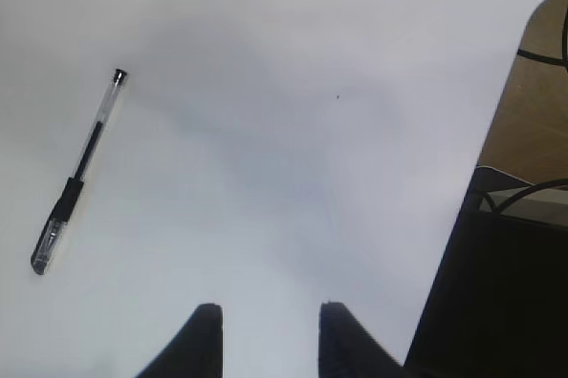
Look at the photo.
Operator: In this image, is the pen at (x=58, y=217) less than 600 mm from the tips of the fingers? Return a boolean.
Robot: true
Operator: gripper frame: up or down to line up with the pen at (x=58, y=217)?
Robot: down
